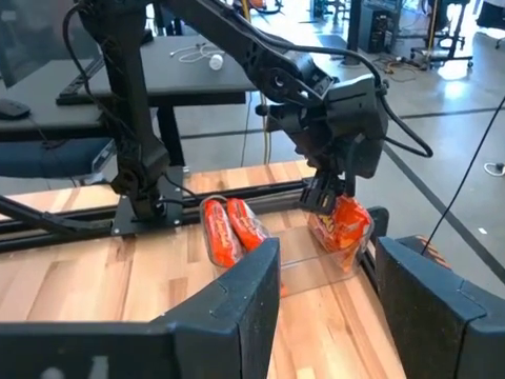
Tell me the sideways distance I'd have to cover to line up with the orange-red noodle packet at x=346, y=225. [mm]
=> 66 mm to the right
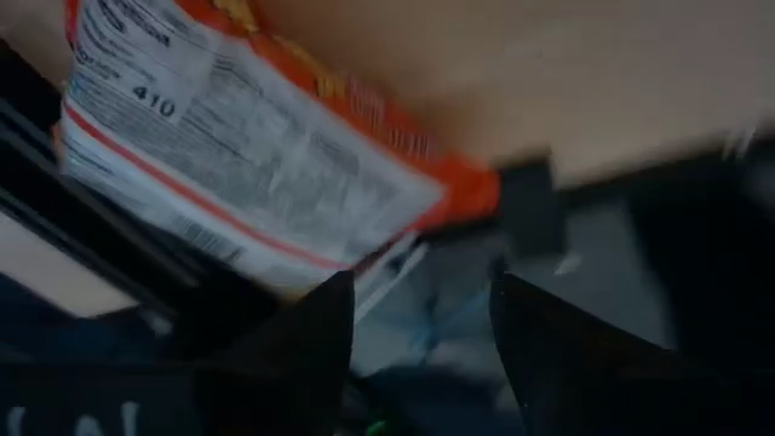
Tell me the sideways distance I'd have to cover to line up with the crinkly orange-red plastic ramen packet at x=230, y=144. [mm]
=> 65 mm to the left
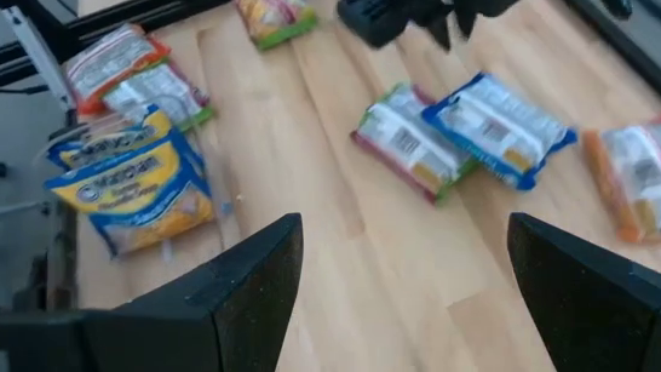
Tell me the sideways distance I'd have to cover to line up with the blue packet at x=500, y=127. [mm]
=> 129 mm to the right
